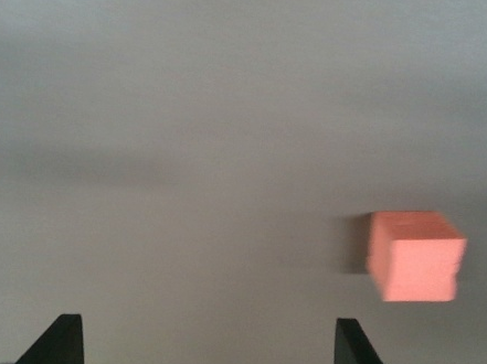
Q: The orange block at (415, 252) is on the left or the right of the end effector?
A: right
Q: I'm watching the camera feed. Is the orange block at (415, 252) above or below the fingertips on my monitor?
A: above
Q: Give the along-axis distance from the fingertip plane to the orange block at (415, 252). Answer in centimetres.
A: 19.7
